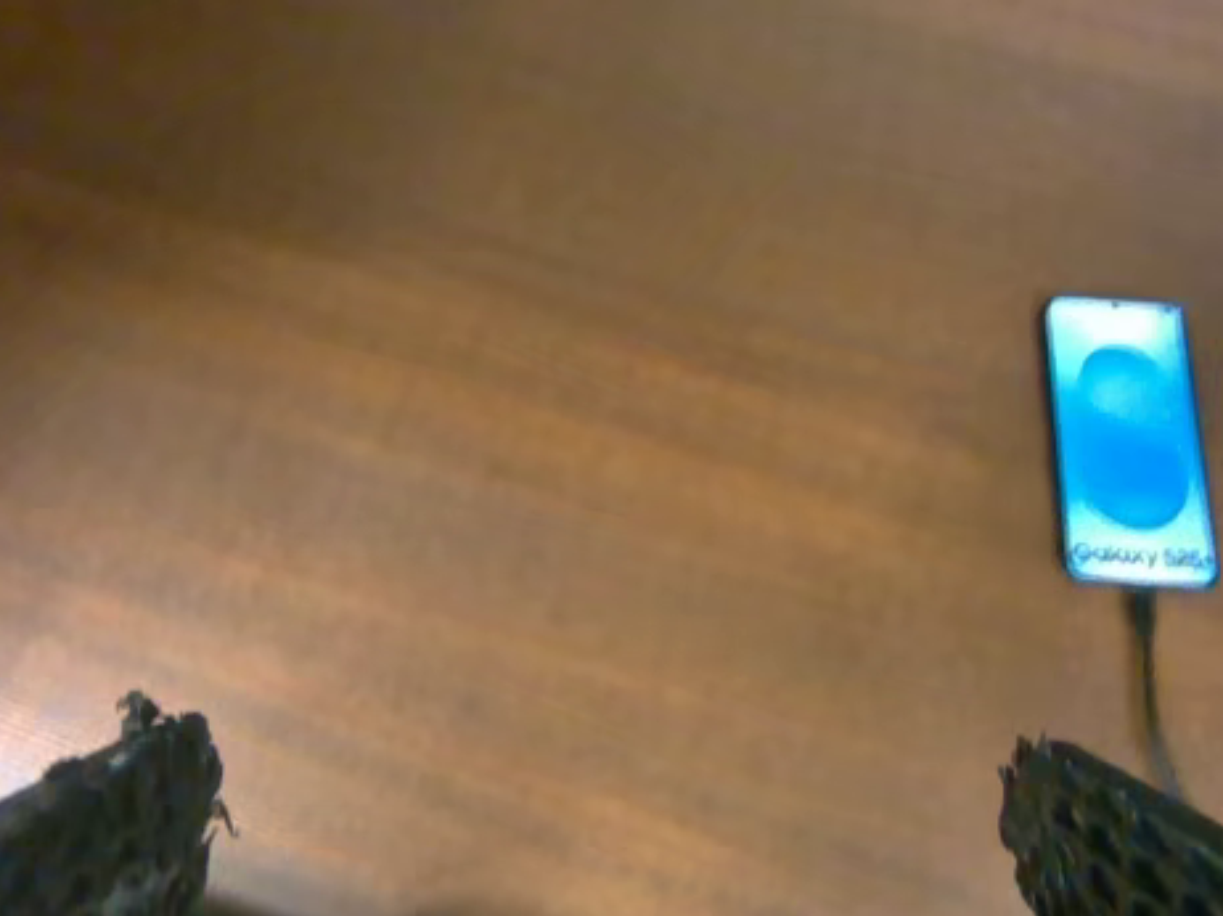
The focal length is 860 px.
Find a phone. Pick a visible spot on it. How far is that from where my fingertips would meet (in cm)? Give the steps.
Where the fingertips would meet: pixel (622, 783), depth ≈ 9.5 cm
Phone: pixel (1118, 353), depth ≈ 46.3 cm
Forward = object depth - fingertip depth = 46.3 - 9.5 = 36.8 cm
Right of the fingertips ≈ 26.5 cm
Down from the fingertips ≈ -10.2 cm
Distance = sqrt(forward^2 + right^2 + down^2) = sqrt(36.8^2 + 26.5^2 + (-10.2)^2) = 46.5 cm
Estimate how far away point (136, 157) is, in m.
0.493
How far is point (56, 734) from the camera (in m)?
0.392
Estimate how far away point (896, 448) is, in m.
0.449
